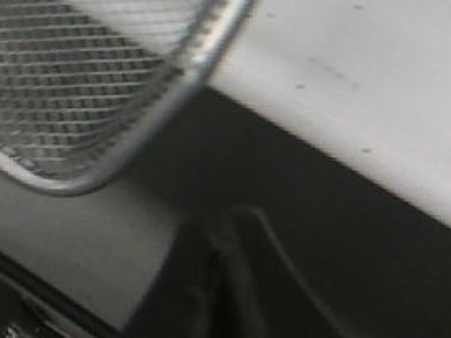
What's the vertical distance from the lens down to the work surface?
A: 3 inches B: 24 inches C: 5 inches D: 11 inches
D: 11 inches
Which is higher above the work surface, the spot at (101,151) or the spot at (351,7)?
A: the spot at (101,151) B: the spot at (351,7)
A: the spot at (101,151)
